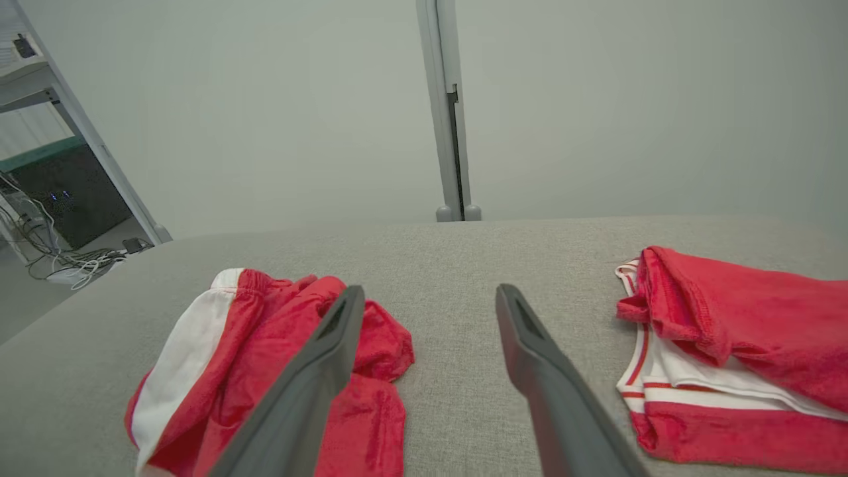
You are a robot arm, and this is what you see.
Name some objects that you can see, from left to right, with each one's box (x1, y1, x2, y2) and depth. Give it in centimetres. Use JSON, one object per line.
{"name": "black computer case", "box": [7, 144, 132, 250], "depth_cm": 183.6}
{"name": "red and white garment", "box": [125, 269, 414, 476], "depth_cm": 19.1}
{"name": "red and white garment", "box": [615, 260, 848, 474], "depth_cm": 18.3}

